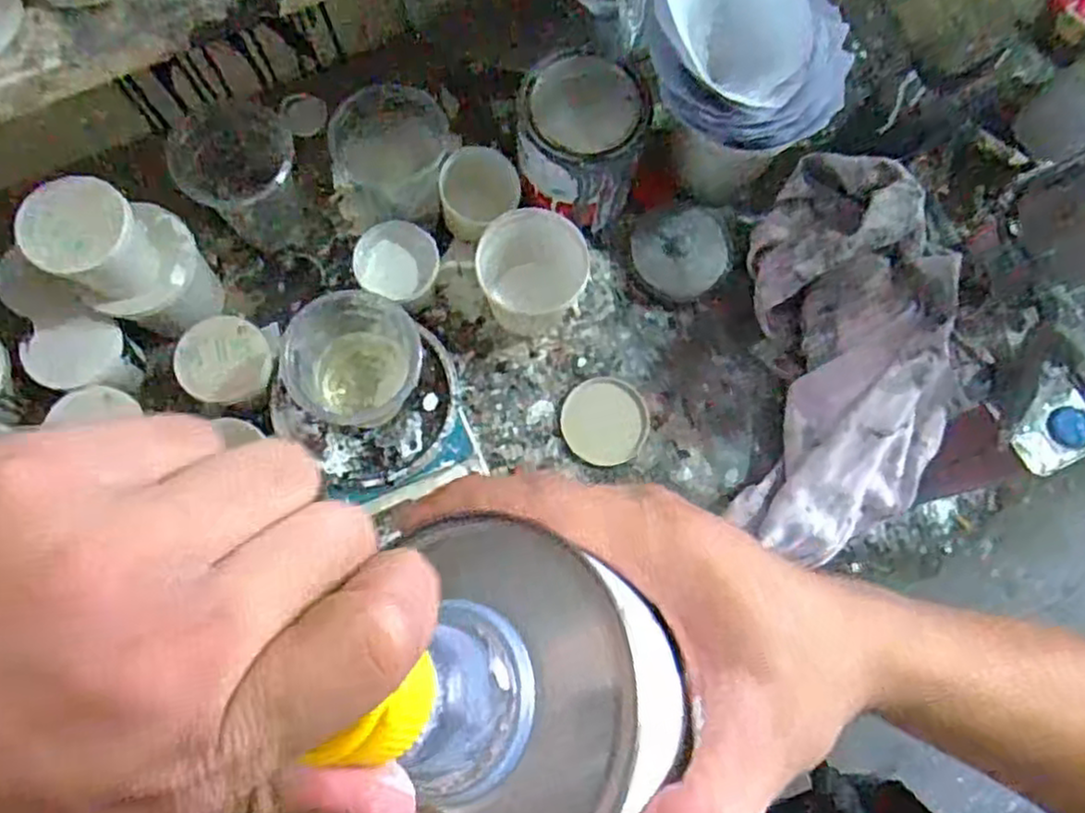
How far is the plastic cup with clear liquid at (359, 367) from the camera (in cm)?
56.2
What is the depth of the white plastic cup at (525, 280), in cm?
63.9
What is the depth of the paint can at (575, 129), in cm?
61.6
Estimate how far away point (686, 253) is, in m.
0.670
